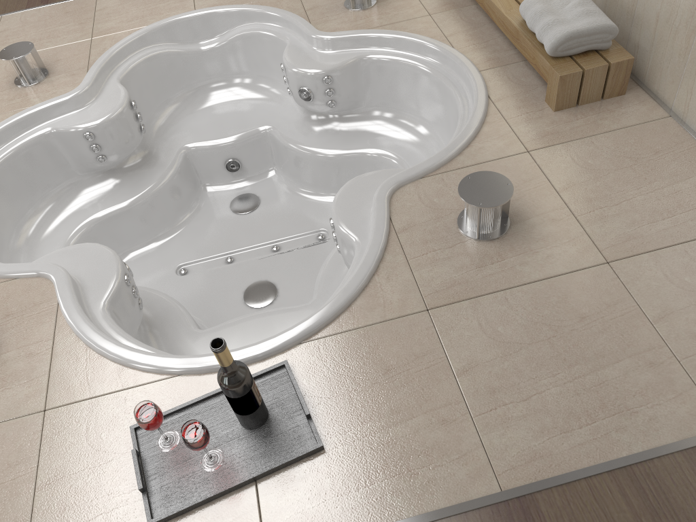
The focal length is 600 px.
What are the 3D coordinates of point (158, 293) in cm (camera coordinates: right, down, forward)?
(-71, 12, 226)

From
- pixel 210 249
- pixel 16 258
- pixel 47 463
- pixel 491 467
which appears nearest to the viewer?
pixel 491 467

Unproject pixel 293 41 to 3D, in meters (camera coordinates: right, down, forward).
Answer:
(-0.24, -0.98, 2.69)

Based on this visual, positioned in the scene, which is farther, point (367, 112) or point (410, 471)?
point (367, 112)

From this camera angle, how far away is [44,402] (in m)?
1.52

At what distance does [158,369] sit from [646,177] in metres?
1.49

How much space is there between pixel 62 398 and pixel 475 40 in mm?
1960

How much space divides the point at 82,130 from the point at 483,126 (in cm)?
159

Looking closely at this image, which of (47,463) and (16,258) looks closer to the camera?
(47,463)

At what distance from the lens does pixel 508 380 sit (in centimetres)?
141

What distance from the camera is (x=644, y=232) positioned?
5.43 ft

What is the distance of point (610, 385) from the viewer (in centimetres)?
137

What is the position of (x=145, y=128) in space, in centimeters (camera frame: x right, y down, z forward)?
(-96, -63, 287)

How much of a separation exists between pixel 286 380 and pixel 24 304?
857mm

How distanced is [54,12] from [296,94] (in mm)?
1456

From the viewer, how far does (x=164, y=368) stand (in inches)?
60.1

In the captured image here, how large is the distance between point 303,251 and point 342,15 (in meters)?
1.07

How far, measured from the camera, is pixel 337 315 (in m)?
1.59

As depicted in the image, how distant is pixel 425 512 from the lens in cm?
123

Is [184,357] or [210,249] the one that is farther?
[210,249]

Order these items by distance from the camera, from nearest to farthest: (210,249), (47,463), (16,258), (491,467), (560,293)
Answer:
(491,467), (47,463), (560,293), (16,258), (210,249)

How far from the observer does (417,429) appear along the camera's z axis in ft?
4.45

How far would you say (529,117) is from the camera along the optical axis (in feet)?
6.73
